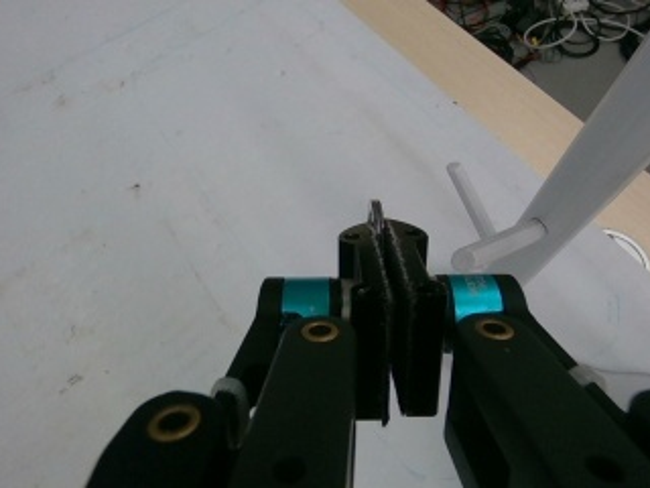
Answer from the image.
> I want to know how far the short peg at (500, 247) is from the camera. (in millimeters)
149 mm
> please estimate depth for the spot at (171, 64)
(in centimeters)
39.9 cm
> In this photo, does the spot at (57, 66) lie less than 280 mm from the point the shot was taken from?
no
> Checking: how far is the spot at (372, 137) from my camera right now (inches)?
13.6 in
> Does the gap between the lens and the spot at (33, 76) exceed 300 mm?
yes
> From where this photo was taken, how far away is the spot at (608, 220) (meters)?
0.321 m
